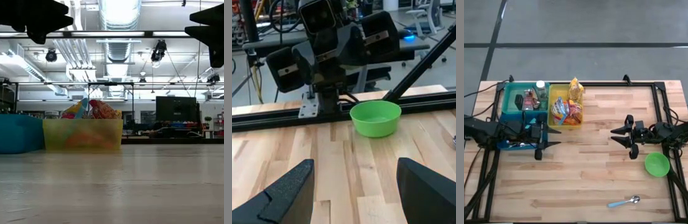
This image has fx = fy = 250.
| the surface at (405, 184) camera depth | 4 inches. |
| camera range to the surface at (273, 113) | 28 inches. |
| the surface at (396, 141) camera distance | 22 inches. |
| the surface at (366, 178) depth (from camera) | 18 inches. |
